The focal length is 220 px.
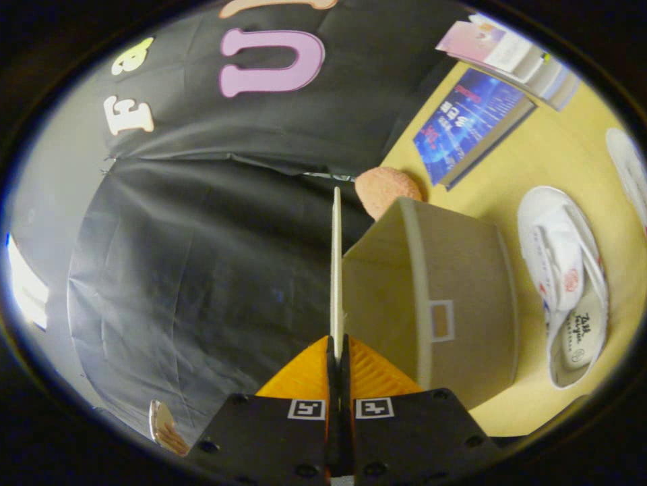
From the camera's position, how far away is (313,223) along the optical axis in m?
0.742

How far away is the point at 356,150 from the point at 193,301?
0.776 metres

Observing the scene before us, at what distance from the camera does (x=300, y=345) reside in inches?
23.08

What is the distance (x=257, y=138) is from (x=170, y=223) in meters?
0.461

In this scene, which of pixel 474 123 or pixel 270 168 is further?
pixel 270 168

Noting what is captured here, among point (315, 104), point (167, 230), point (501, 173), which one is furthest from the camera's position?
point (167, 230)

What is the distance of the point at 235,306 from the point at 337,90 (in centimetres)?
78.5

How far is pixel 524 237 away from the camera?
7.55 inches

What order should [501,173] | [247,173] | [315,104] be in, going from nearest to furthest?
[501,173], [315,104], [247,173]

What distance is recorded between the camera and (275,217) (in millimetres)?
725

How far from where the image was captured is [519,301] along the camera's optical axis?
0.183 meters

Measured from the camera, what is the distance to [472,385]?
5.04 inches

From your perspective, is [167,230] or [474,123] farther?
[167,230]

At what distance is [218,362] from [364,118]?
955 millimetres

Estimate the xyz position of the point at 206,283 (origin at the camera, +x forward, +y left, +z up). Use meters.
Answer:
(0.610, 0.366, -0.138)

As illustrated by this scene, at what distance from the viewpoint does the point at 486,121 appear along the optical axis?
210 millimetres

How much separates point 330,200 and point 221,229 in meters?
0.394

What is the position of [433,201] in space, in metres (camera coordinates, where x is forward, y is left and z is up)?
(0.397, -0.217, 0.098)

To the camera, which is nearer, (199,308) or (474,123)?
(474,123)

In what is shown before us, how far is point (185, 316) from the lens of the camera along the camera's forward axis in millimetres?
550

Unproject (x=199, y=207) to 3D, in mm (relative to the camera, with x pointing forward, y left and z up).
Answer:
(690, 444, 147)

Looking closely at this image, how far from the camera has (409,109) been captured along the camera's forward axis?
521 mm

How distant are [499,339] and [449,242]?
0.456ft
